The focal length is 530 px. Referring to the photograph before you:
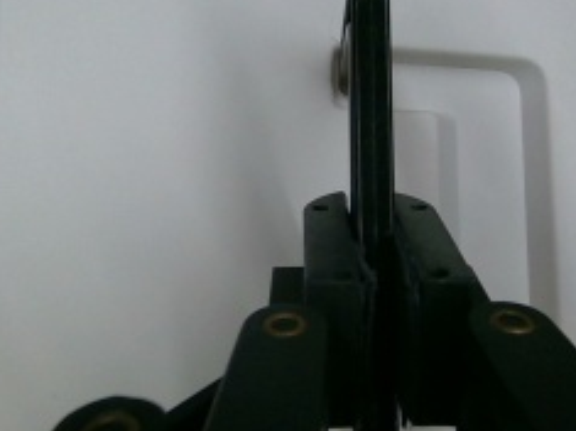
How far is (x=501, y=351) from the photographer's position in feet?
0.21

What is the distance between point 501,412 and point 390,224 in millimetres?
37

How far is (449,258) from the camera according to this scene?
0.08 m

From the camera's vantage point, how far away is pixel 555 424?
0.172ft

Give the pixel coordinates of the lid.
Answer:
[158, 150]

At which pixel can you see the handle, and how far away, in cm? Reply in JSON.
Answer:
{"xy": [368, 89], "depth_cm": 8.9}

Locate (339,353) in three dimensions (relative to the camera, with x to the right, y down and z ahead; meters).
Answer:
(0.007, 0.020, 0.076)

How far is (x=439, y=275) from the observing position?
0.08 metres

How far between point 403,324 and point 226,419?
3.3cm

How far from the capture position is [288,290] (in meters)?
0.09

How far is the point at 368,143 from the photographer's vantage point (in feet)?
0.29

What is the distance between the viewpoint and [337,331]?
2.99 inches

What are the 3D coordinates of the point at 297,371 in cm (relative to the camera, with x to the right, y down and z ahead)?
(0.1, 1.8, 6.2)

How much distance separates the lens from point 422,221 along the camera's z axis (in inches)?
3.59
